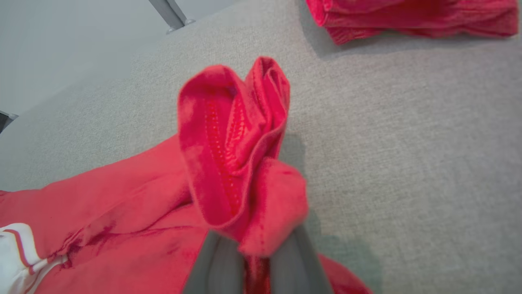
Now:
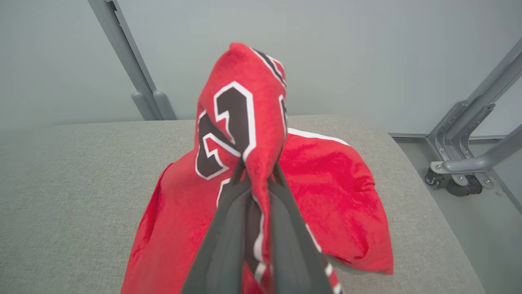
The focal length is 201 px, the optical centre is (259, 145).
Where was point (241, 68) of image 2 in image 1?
moved
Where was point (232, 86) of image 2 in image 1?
moved
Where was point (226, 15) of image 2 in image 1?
out of view
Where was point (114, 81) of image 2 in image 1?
[148, 24]
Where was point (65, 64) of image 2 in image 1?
[104, 21]
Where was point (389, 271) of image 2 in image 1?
[511, 29]
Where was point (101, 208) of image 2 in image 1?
[163, 83]
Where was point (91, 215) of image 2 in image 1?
[157, 90]
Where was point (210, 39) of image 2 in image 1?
out of view
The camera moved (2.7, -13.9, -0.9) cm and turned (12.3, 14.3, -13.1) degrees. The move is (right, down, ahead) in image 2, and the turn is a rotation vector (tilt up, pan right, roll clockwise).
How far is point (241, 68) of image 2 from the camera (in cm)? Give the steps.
In image 1: it moved, so can't triangulate
Depth by eye ~ 9.1 cm
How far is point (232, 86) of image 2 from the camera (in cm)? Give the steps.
In image 1: it moved, so can't triangulate
Depth by eye ~ 9.0 cm
